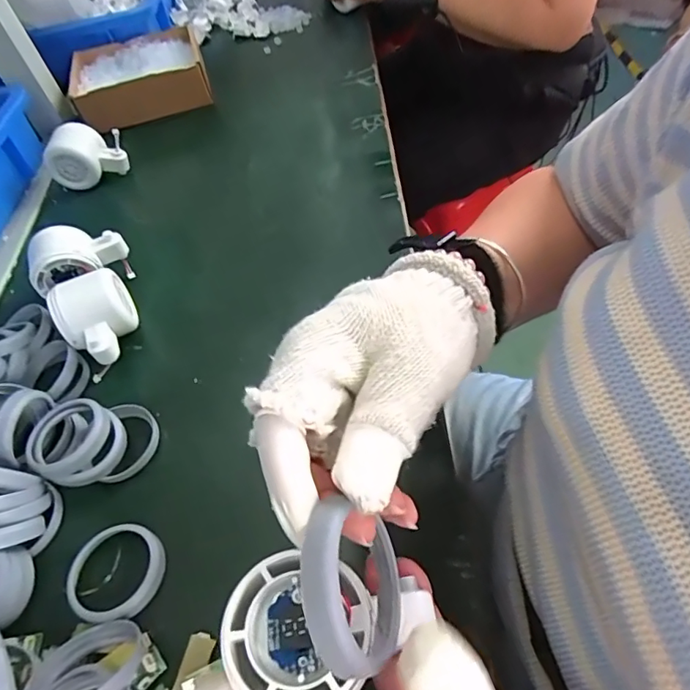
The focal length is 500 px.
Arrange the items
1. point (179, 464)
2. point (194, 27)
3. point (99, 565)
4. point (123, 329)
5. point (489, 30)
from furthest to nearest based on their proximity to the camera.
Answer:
1. point (194, 27)
2. point (489, 30)
3. point (123, 329)
4. point (179, 464)
5. point (99, 565)

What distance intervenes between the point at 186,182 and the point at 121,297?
223 mm

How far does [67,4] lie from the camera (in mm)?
706

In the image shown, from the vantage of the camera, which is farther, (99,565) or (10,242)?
(10,242)

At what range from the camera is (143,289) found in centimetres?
48.4

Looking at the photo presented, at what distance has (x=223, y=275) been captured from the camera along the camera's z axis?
19.64 inches

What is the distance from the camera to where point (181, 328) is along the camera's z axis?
1.545 feet

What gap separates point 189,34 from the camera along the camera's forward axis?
709 millimetres

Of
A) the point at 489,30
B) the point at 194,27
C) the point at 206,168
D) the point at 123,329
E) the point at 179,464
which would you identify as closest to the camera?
the point at 179,464

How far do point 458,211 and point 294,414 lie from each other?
0.911 meters

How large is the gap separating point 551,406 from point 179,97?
63.6 centimetres

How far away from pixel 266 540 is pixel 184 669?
0.091 m

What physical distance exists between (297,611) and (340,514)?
0.170ft

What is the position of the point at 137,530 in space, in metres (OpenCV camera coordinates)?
(-0.140, 0.126, 0.341)

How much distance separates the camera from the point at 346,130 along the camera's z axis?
58.8cm

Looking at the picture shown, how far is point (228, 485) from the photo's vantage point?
1.235 ft

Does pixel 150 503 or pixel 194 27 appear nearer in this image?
pixel 150 503

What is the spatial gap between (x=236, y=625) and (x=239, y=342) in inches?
12.21

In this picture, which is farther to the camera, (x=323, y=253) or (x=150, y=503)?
(x=323, y=253)

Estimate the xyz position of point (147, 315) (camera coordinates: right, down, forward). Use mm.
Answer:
(-183, -27, 466)

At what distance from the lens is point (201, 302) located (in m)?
0.491

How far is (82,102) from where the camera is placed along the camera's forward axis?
0.631 metres

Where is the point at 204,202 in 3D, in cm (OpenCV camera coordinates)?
(-15.8, -16.0, 56.7)
